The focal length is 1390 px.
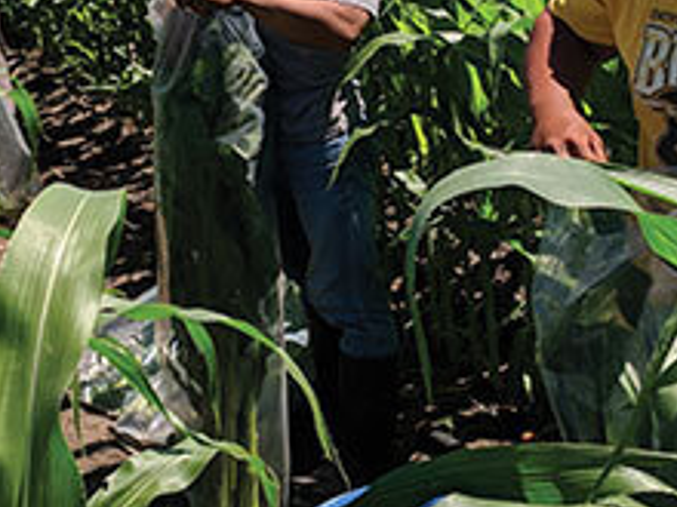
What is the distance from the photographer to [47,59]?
24.1ft

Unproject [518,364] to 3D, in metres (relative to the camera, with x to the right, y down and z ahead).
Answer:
(0.43, 0.26, 3.29)

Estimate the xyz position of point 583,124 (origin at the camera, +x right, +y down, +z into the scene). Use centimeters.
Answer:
(38, -20, 212)

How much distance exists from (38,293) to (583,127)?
0.90 m

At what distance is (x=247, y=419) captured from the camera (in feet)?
9.83

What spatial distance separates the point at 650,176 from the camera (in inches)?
45.3

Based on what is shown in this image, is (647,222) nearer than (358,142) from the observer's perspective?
Yes

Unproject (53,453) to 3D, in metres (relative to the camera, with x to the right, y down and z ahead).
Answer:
(-0.31, 0.22, 1.54)

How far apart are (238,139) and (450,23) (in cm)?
64

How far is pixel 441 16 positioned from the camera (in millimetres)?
3111

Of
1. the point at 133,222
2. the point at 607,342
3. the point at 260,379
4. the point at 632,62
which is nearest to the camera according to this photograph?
the point at 607,342

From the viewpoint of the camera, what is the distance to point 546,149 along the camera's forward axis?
6.91 feet

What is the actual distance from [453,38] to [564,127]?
79 cm

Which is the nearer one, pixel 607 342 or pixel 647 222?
pixel 647 222

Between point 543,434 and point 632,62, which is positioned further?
point 543,434

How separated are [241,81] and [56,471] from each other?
1392 millimetres

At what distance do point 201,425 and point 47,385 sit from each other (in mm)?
1577

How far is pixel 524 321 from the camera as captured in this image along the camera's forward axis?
3.33m

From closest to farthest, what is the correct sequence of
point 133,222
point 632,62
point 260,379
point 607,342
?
point 607,342
point 632,62
point 260,379
point 133,222

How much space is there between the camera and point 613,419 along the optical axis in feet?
5.01

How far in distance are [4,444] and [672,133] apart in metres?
1.05

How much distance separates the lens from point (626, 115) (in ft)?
9.00

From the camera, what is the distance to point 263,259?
9.64ft
